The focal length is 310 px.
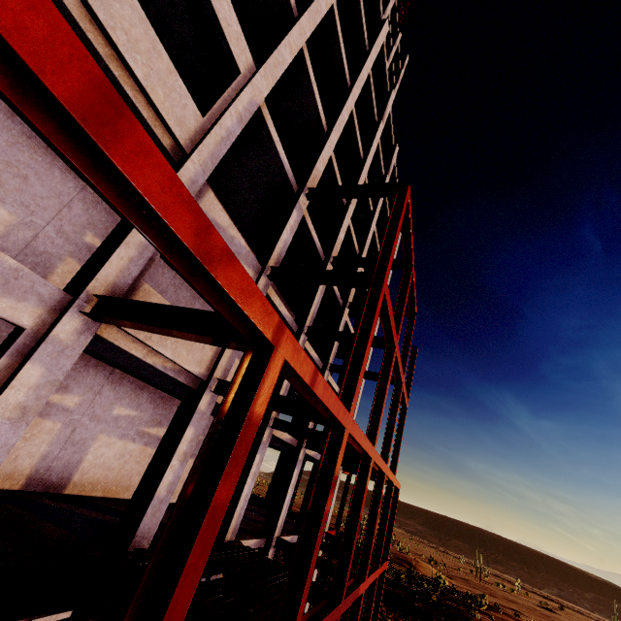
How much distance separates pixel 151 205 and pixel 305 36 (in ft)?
41.0

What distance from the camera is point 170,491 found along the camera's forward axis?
7559 millimetres

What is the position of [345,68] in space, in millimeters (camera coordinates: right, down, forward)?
(1715, -11726, 15039)

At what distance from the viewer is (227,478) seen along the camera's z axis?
310 cm

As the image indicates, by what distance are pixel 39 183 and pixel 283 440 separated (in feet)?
39.1

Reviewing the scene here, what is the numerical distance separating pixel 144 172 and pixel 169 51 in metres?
10.1

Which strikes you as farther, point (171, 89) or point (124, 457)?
point (124, 457)

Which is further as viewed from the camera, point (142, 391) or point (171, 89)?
point (142, 391)

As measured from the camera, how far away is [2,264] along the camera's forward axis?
14.6ft

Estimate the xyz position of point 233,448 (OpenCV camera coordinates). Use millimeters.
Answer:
(-779, 1396, 3135)

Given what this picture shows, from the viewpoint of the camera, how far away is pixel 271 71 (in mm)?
9297

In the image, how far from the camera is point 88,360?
9484 mm

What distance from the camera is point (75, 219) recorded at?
8.73 metres

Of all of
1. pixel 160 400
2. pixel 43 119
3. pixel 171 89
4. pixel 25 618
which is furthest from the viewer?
pixel 160 400

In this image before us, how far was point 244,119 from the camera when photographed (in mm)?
8461

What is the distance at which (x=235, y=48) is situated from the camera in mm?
8078

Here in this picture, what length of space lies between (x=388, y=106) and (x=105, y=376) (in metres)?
23.5

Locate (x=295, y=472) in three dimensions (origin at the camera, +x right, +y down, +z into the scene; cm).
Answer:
(-69, 740, 1422)

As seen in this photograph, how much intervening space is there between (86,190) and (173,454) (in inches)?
304

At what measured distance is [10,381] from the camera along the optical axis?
457cm

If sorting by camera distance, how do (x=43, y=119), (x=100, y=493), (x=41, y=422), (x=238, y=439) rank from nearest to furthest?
(x=43, y=119) < (x=238, y=439) < (x=41, y=422) < (x=100, y=493)

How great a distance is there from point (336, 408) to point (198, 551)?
11.6ft

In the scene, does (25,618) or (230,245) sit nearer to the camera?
(25,618)
